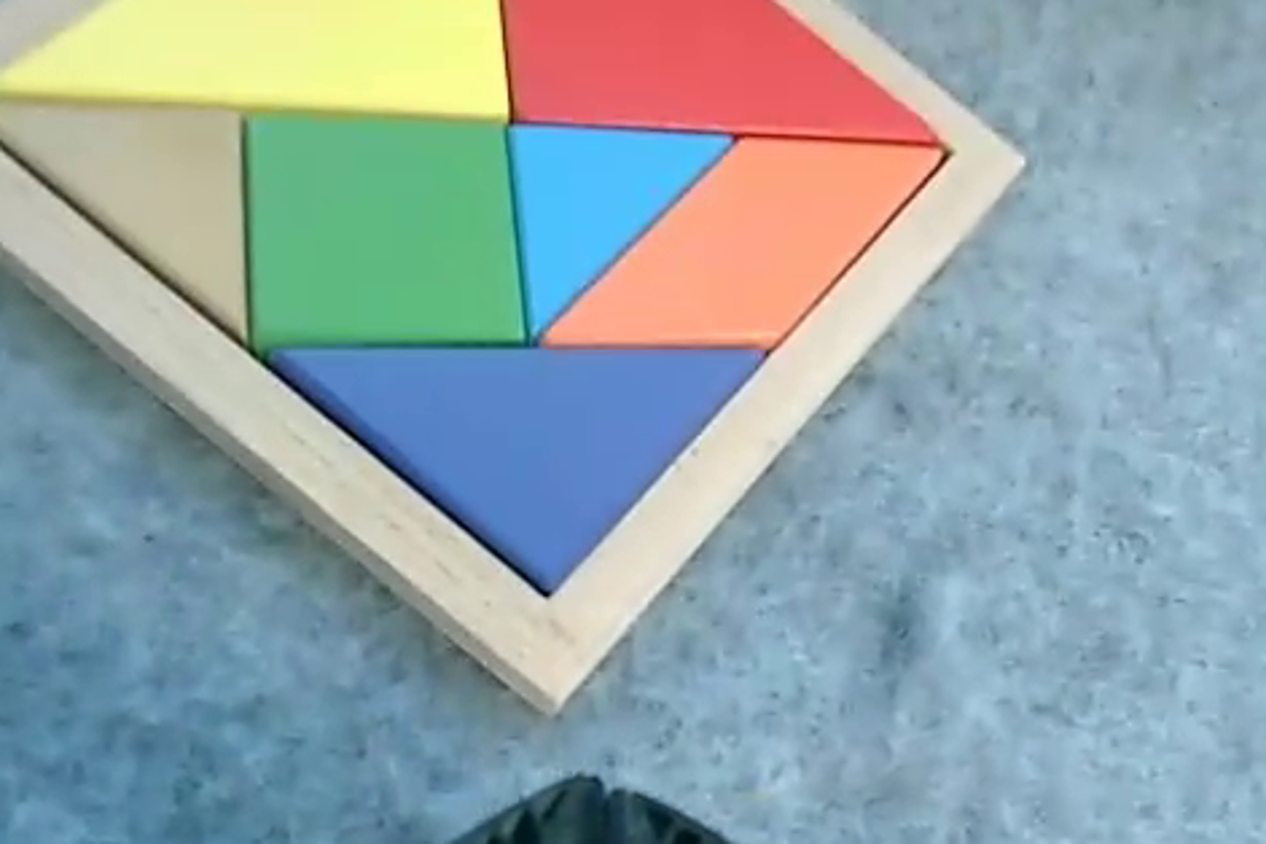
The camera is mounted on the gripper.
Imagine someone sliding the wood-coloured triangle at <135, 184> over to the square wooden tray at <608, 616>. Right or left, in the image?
right

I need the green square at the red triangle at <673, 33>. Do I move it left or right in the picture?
right

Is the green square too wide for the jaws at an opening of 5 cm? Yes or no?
no

